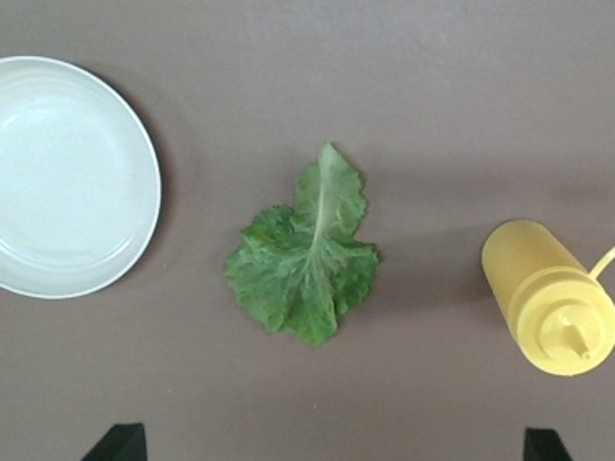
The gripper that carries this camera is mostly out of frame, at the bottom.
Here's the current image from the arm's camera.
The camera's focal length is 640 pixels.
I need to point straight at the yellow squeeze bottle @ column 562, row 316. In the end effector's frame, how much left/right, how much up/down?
Go 11.7 cm right and 2.6 cm down.
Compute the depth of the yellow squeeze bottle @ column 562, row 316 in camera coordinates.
Roughly 37.4 cm.
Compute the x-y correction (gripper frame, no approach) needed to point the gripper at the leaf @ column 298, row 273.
It's 5.7 cm left and 3.5 cm down in the gripper's frame.
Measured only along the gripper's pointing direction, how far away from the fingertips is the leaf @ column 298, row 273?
Estimated 36.9 cm.
